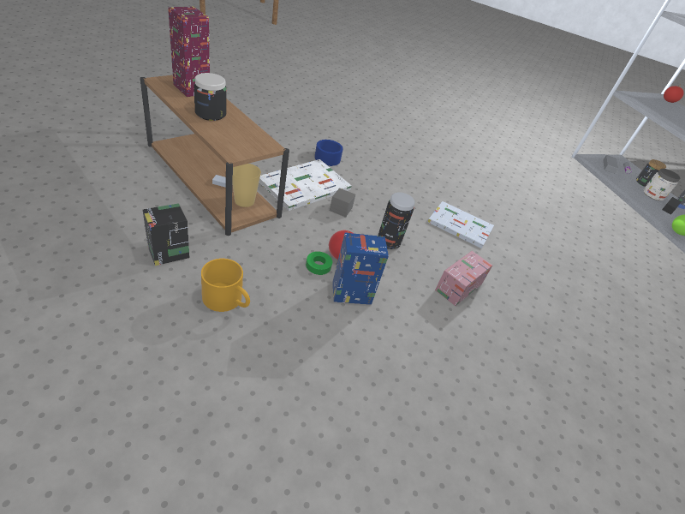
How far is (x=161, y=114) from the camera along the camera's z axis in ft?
5.09

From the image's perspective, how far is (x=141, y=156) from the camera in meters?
1.35

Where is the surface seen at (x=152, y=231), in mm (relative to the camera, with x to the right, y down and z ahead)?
(-415, -55, 979)

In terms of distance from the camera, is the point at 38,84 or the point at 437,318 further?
the point at 38,84

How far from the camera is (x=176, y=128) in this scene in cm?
150.4

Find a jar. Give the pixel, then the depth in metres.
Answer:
(210, 96), 1.107 metres

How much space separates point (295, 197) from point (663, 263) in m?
1.21

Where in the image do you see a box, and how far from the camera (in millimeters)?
[188, 46], 1142 millimeters

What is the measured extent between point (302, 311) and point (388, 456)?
1.195 ft

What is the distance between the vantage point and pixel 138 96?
1.61 m

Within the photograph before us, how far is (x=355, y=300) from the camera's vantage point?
1.07 meters

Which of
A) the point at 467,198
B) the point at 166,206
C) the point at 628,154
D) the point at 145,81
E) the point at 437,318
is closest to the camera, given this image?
the point at 166,206

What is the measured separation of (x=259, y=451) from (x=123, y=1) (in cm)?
244.0

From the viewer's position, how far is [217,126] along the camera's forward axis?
114.2 cm

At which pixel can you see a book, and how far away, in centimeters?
[461, 224], 138.1 centimeters

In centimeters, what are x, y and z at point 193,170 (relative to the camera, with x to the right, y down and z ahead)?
(-44.4, -25.8, 132.8)

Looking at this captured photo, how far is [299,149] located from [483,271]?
0.77 m

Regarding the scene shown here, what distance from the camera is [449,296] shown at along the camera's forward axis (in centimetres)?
113.6

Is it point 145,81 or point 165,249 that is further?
point 145,81

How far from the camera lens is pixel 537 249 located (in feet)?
4.53
